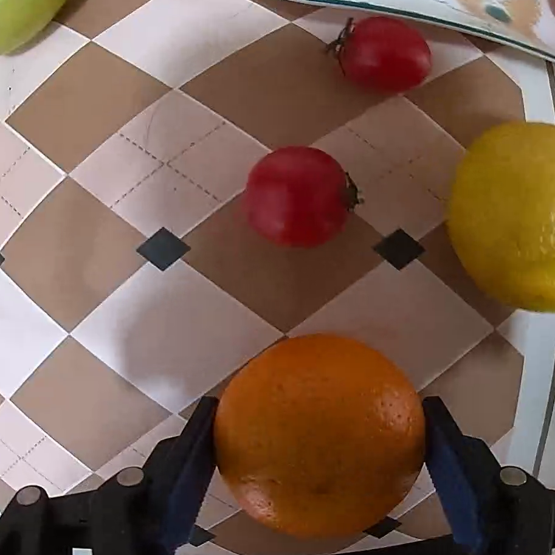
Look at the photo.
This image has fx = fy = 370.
Looking at this image, is the red tomato near [298, 194] placed to the right or the left of the large lemon near [538, 216]? left
Does the red tomato near [298, 194] span less than 1.3cm in width? No.
